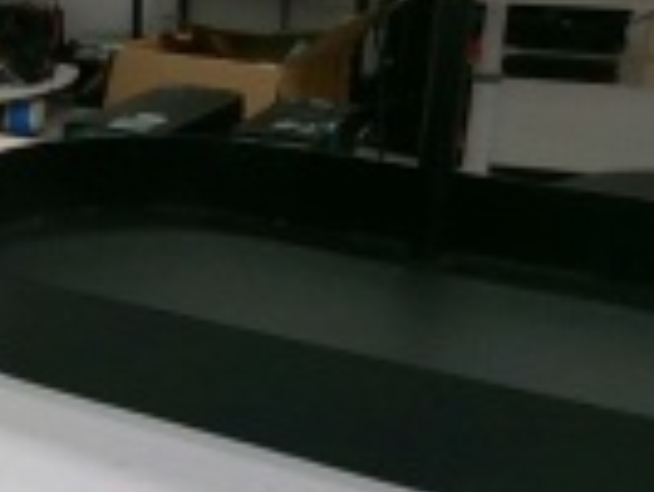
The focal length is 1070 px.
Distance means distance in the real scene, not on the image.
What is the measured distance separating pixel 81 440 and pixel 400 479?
0.074 m

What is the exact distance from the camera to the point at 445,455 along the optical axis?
0.249 metres

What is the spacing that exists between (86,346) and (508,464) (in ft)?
0.337

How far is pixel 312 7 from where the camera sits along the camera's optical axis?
3.342m

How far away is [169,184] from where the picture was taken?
0.409m

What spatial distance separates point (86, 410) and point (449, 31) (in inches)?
6.91

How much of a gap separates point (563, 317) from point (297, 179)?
0.103 m

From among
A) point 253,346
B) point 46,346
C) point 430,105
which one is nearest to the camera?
point 253,346

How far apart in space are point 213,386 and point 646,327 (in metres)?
0.152

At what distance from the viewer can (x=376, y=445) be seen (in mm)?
254

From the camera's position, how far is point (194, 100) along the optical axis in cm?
196.6

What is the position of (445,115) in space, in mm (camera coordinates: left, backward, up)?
(-37, -377, 44)

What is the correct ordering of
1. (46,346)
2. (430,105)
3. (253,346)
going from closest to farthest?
1. (253,346)
2. (46,346)
3. (430,105)

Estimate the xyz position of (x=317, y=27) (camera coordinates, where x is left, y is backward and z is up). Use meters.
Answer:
(0.039, -3.344, 0.667)

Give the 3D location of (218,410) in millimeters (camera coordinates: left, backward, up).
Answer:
(27, -264, -40)

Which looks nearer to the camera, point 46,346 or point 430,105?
point 46,346

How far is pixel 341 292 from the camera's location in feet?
1.184

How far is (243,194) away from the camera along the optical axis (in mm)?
407

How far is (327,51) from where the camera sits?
277.8 cm

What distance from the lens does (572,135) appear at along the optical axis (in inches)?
75.84

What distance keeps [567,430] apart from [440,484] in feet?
0.103
